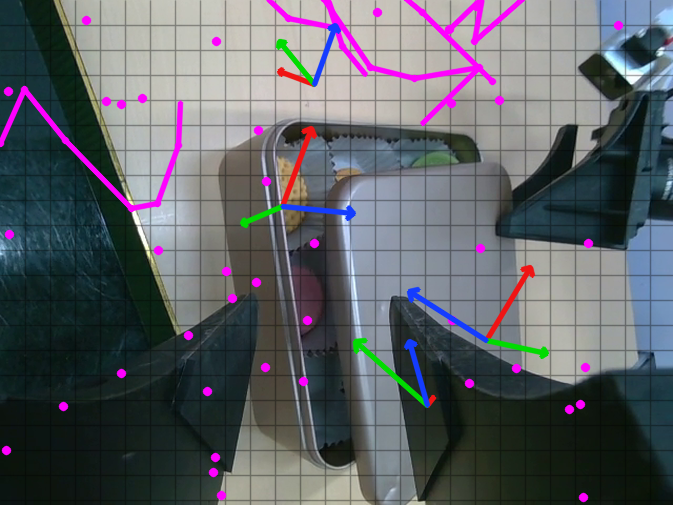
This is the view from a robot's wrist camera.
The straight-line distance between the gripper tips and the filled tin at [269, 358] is 87 millimetres.
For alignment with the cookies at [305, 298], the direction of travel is left.
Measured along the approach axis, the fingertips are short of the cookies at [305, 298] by 46 millimetres.
